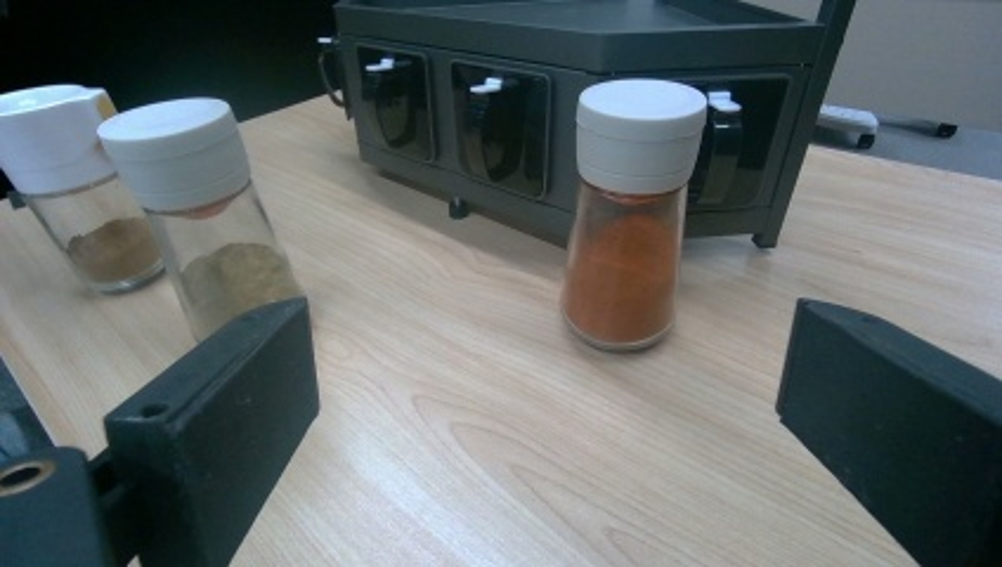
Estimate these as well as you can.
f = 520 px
If the photo were flipped horizontally, which side would the spouted-lid jar near 74,178 be on, left or right?
=> right
A curtain drawn sideways across the camera's view hides the brown-powder jar near 202,213 sooner than the orange-powder jar near 627,213. Was it drawn from the left or right?
=> left
Which is horizontally closer to the image's right edge, the orange-powder jar near 627,213 or the brown-powder jar near 202,213?
=> the orange-powder jar
